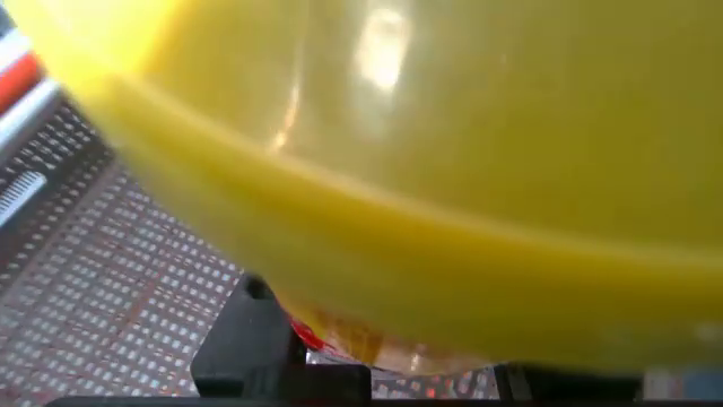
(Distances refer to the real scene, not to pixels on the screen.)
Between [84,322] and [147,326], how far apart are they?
0.064 metres

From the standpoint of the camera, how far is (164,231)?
0.365 m

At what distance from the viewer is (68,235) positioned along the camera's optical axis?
1.230 ft

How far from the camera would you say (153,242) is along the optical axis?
1.186ft

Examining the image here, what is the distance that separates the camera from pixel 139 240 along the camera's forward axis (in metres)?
0.364

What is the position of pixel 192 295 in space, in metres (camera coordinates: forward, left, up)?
(0.336, 0.154, -0.081)

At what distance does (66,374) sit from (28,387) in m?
0.035

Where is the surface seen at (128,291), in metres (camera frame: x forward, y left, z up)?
(0.345, 0.219, -0.079)

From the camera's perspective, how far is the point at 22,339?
1.109 feet

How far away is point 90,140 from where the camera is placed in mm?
381

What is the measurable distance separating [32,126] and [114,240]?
12.5 cm

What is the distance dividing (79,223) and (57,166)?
5.9 cm

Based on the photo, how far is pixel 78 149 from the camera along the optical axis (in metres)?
0.373

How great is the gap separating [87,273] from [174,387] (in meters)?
0.149

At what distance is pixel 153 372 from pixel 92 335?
7.5 cm

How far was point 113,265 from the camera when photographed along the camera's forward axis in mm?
357

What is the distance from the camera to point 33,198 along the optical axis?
35.6 centimetres

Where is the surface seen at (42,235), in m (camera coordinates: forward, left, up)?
(0.370, 0.322, -0.030)
